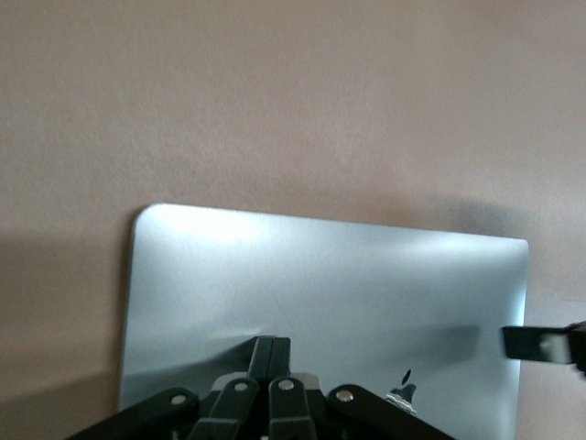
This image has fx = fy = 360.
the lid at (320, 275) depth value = 7.0 inches.
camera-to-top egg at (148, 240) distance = Not in the image.
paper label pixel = Not in frame.
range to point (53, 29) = 4.7 inches.
